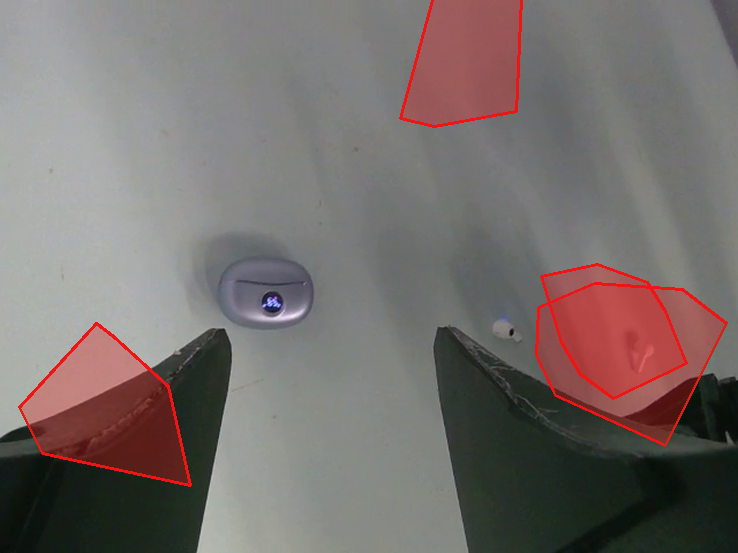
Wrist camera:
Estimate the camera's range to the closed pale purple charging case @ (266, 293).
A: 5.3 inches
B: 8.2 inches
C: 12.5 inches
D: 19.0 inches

C: 12.5 inches

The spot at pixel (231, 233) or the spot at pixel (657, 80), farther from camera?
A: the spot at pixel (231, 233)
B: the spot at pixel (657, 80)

B: the spot at pixel (657, 80)

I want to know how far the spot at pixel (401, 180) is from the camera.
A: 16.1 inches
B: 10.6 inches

A: 16.1 inches

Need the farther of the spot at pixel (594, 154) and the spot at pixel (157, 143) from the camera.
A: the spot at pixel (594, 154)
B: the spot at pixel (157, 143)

A: the spot at pixel (594, 154)

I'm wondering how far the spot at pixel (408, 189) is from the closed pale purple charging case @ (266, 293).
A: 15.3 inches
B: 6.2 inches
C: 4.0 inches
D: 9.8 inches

B: 6.2 inches

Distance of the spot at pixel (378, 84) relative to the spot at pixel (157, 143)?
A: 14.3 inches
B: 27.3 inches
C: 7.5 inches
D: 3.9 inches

C: 7.5 inches

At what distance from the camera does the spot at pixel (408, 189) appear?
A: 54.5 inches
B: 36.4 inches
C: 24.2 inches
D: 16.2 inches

D: 16.2 inches

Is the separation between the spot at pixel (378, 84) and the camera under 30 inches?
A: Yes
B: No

A: Yes

